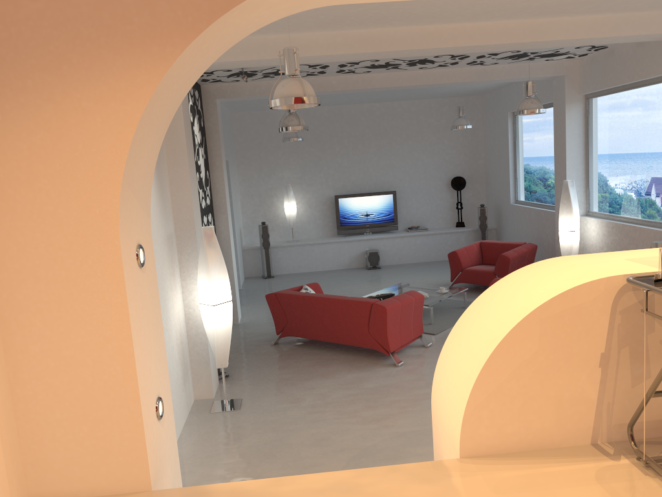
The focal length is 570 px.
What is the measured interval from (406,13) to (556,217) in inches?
210

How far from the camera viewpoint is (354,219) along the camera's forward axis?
12621 millimetres

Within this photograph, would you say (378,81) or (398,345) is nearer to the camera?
(398,345)

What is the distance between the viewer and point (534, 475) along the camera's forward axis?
2280 millimetres

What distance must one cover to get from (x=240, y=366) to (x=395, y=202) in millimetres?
6812

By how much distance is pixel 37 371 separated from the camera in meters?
2.28

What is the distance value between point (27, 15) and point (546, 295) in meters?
2.30

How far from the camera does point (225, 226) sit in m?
8.42

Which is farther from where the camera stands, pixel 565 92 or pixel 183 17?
pixel 565 92

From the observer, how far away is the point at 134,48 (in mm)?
2130

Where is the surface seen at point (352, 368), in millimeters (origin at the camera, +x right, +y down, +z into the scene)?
(235, 1341, 6412)

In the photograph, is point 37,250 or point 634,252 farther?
point 634,252

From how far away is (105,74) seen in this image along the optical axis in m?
2.14

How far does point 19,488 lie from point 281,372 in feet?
13.9

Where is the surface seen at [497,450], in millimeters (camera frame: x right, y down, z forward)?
(715, 868, 2462)

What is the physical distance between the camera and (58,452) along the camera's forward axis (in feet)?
7.65

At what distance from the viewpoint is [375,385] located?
5.89 m

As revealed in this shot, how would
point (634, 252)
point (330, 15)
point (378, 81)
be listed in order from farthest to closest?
point (378, 81), point (330, 15), point (634, 252)

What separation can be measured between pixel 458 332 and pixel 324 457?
7.30ft

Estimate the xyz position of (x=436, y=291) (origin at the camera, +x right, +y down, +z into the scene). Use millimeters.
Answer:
(1554, 636, 8483)

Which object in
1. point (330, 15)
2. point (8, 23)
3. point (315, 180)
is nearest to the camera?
point (8, 23)

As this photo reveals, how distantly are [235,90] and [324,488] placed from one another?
22.3 ft

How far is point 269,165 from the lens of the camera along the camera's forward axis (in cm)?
1256
